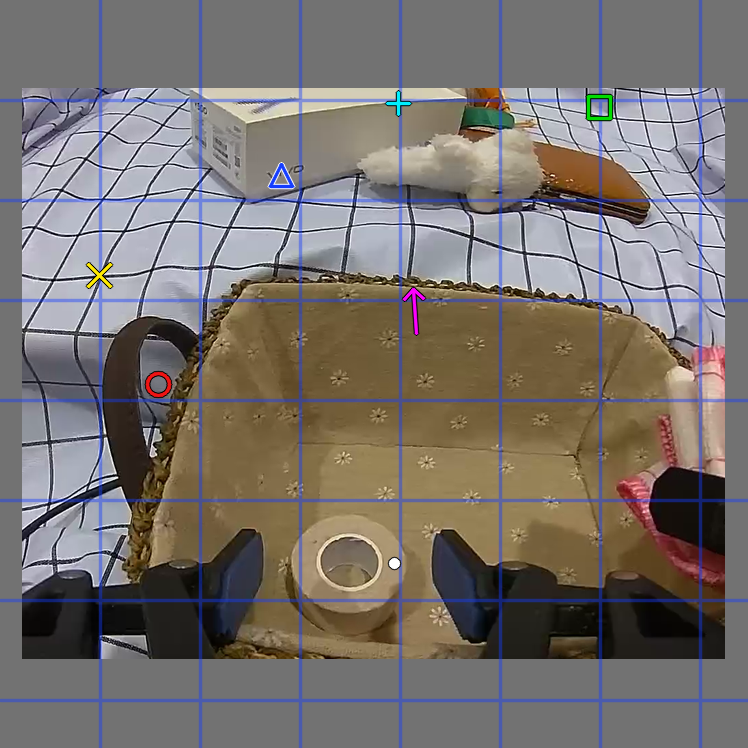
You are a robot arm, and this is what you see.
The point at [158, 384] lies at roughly 23.6cm from the camera.
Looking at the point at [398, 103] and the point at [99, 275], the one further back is the point at [398, 103].
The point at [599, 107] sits 50.3cm from the camera.
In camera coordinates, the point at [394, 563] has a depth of 21.1cm.
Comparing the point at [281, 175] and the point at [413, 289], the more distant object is the point at [281, 175].
